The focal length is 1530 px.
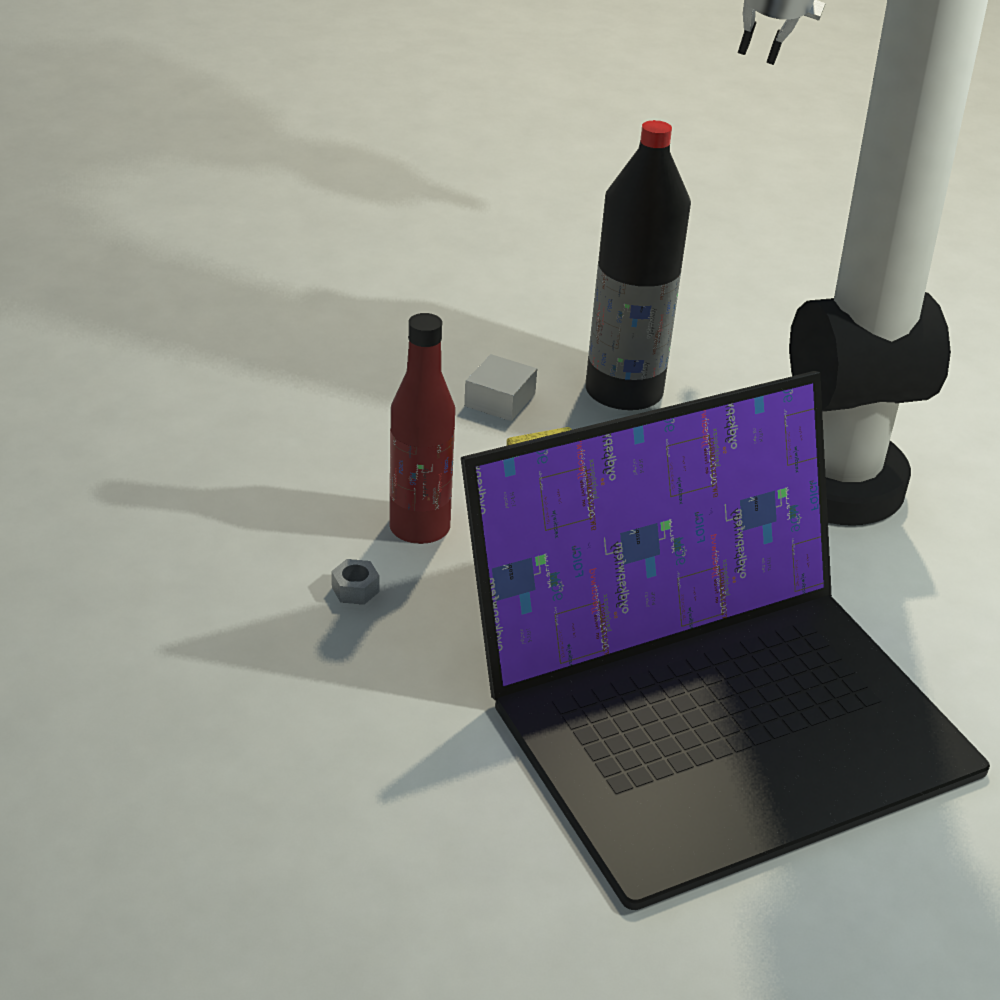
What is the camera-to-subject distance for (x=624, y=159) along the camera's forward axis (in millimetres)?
2164

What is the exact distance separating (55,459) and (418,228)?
628mm

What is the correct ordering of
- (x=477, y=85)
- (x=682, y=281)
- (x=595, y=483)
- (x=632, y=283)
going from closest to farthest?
(x=595, y=483) → (x=632, y=283) → (x=682, y=281) → (x=477, y=85)

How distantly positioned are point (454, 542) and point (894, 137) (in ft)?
1.79

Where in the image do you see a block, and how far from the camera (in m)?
(500, 387), 1.632 m

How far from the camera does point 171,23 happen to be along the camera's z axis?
8.106ft

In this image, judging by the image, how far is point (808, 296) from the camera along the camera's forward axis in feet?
6.19

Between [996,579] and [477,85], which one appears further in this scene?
[477,85]

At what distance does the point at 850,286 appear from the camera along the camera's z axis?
4.656 feet

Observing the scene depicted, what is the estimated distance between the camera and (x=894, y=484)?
153.1 centimetres

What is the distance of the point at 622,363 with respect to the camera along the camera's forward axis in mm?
1635

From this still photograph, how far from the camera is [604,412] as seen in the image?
166.5cm

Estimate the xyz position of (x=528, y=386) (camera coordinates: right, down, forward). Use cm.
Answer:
(3.1, -12.3, 165.7)

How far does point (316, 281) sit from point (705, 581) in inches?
28.33

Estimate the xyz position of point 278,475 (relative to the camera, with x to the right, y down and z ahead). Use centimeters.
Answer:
(-22.4, -2.5, 154.6)

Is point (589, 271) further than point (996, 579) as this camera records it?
Yes

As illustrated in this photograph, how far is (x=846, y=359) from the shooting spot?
1.42 m

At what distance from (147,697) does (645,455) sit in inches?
18.49

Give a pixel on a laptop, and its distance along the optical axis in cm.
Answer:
(692,641), 136.7 cm
